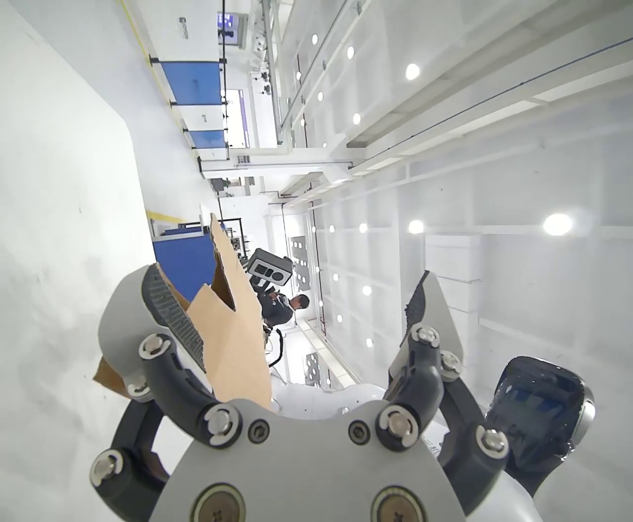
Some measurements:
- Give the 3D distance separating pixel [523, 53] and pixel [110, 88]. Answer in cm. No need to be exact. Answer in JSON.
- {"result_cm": 452}
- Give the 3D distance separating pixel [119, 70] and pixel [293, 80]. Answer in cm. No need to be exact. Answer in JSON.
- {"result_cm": 545}
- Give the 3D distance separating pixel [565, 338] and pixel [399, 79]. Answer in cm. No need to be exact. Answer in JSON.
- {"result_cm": 476}
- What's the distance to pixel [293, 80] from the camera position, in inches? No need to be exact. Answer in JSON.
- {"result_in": 250}
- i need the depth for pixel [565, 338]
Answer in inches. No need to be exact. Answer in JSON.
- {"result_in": 119}
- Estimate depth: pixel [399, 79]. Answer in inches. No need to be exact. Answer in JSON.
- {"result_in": 154}
